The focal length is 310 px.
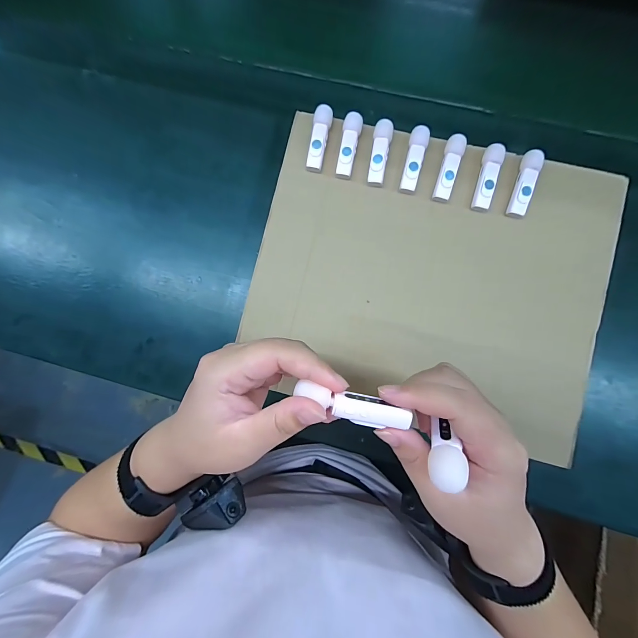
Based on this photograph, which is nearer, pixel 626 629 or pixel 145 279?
pixel 145 279

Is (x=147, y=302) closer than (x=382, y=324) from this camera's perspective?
No

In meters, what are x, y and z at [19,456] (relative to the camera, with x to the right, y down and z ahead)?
(-1.070, 0.492, 1.122)

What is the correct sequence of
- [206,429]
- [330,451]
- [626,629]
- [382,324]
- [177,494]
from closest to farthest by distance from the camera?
[206,429] → [177,494] → [382,324] → [330,451] → [626,629]

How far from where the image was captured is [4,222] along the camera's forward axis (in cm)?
38.4

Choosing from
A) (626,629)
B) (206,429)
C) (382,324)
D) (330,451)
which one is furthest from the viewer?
(626,629)

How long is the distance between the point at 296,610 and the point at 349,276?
26.8 cm

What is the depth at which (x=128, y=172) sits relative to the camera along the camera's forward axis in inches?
15.09

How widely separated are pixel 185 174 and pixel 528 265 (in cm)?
39.8

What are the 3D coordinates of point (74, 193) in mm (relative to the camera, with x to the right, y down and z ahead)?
(-298, -153, 384)

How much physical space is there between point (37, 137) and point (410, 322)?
1.630 feet

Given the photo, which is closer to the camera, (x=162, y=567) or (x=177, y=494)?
(x=162, y=567)

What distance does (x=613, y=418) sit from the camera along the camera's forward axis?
32.3 cm

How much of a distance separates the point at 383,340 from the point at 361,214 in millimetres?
136

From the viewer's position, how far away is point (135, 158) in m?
0.384

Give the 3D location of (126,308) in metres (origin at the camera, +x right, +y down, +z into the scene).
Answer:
(-0.228, -0.013, 0.372)

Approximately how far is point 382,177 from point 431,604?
1.189 ft

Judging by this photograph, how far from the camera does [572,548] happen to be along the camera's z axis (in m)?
0.410

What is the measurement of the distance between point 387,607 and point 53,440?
1.353 m

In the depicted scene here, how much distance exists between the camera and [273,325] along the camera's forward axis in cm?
33.1

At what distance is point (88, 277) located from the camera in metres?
0.377

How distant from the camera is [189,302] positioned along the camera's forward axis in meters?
0.367

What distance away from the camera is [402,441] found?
0.182 meters
